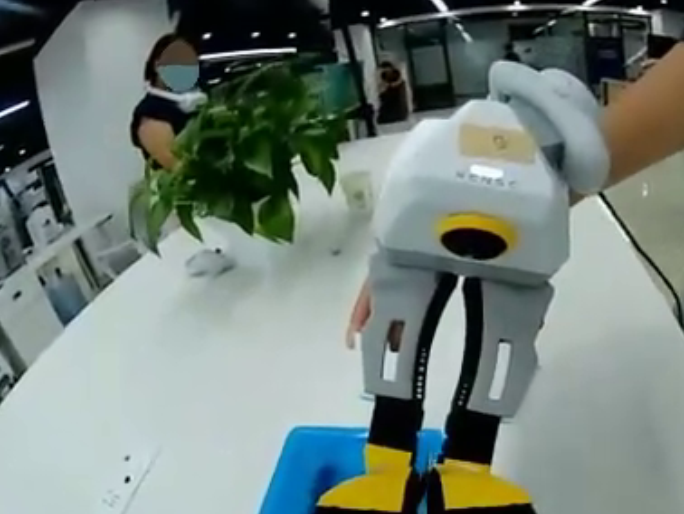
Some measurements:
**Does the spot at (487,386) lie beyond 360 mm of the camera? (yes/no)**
no

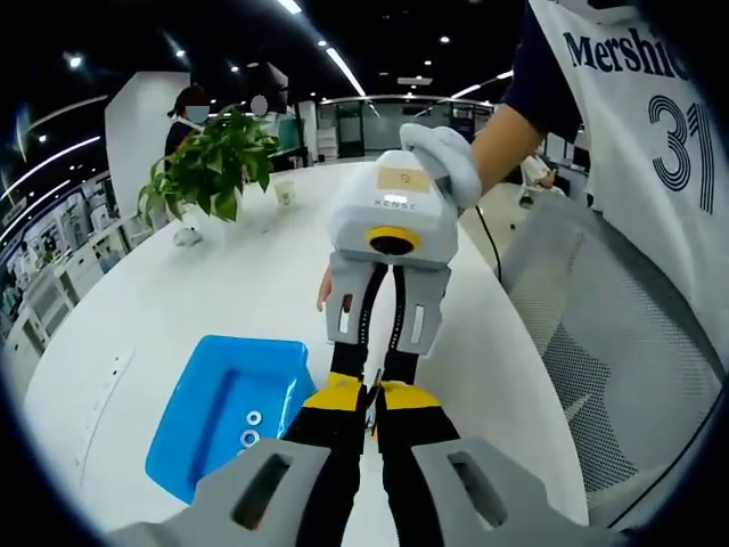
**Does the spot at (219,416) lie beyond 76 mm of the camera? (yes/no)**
yes

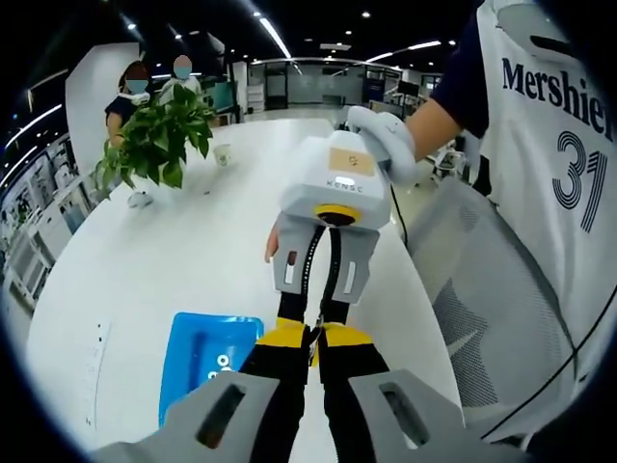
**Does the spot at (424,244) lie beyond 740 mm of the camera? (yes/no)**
no

